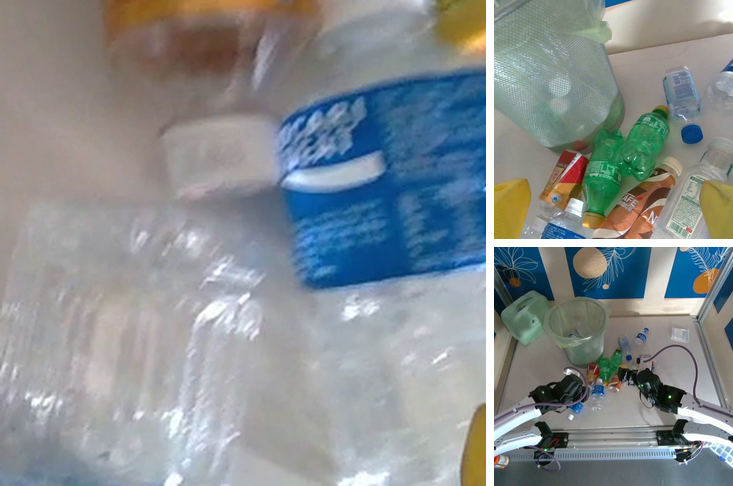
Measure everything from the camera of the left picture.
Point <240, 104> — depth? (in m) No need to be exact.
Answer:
I'd estimate 0.20 m.
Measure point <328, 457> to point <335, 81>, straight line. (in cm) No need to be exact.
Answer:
It comes to 11 cm.
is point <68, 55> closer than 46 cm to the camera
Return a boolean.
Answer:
True
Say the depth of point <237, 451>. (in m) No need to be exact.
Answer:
0.23 m from the camera.
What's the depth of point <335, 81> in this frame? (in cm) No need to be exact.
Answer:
It's 20 cm away.
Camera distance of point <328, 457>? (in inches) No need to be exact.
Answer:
Around 9 in.
